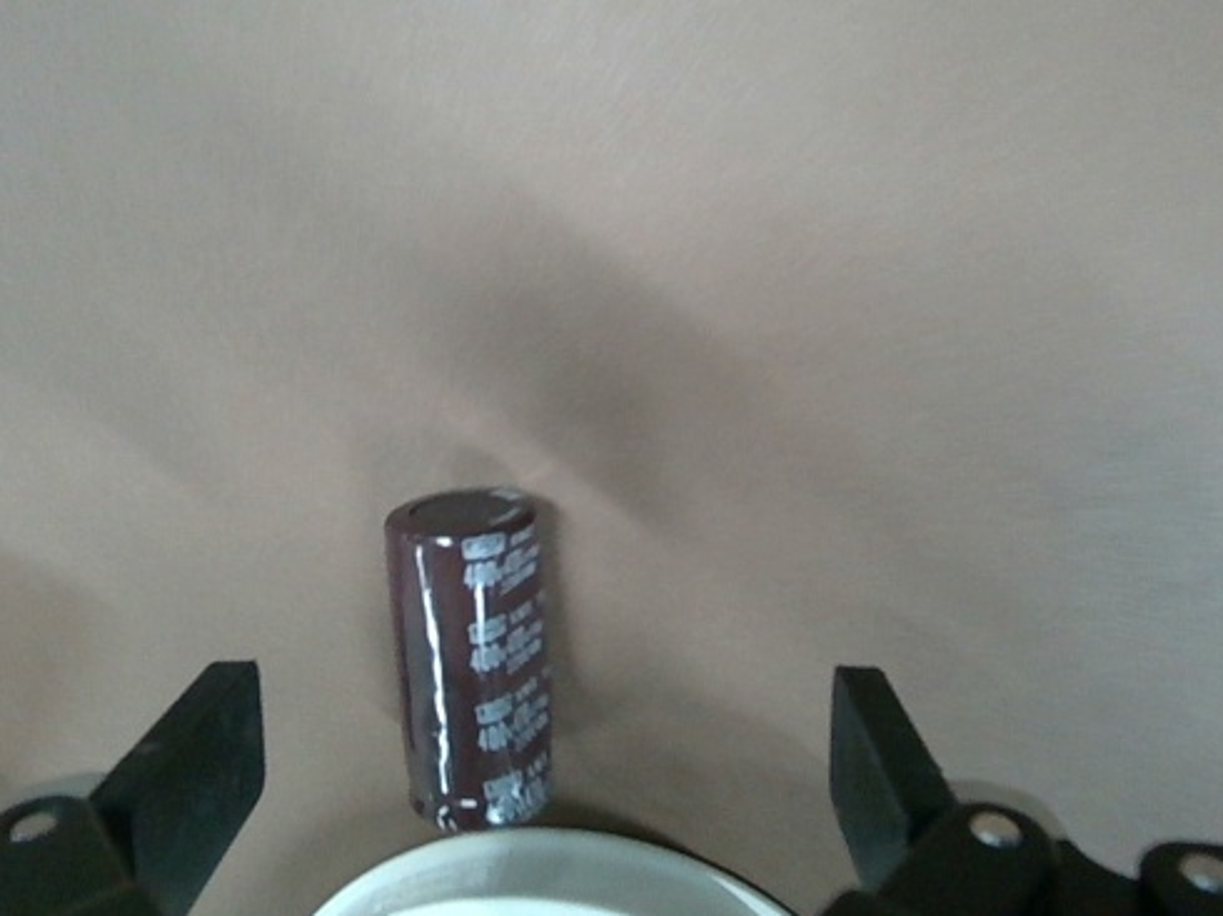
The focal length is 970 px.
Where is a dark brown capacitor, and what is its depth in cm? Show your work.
Position in the image: (470, 655)
Endpoints: (458, 490), (485, 828)
Apparent span = sqrt((485 - 458)^2 + (828 - 490)^2) = 339 px
Physical span: about 6.5 cm
Distance = focal length * physical span / apparent span = 970 * 6.5 / 339 = 18.6 cm
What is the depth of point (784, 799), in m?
0.207
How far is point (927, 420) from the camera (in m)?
0.189
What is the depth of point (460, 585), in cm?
18.0
